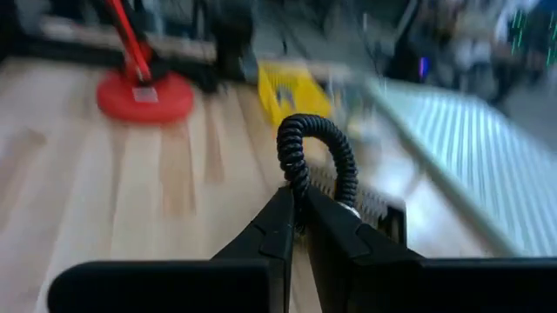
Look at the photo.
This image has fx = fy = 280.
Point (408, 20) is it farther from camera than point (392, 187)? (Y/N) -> Y
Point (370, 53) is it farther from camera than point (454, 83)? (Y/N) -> Y
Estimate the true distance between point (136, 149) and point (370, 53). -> Looks like 3.870 m.
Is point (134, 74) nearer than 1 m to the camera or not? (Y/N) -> Y
